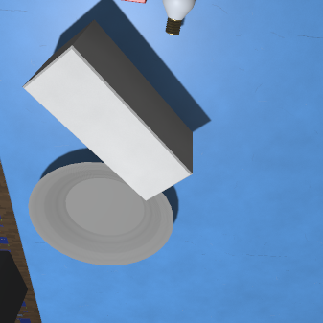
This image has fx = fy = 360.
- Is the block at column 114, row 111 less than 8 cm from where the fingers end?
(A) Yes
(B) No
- (B) No
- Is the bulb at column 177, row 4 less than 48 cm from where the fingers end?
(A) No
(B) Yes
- (B) Yes
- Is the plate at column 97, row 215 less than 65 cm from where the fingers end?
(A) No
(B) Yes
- (B) Yes
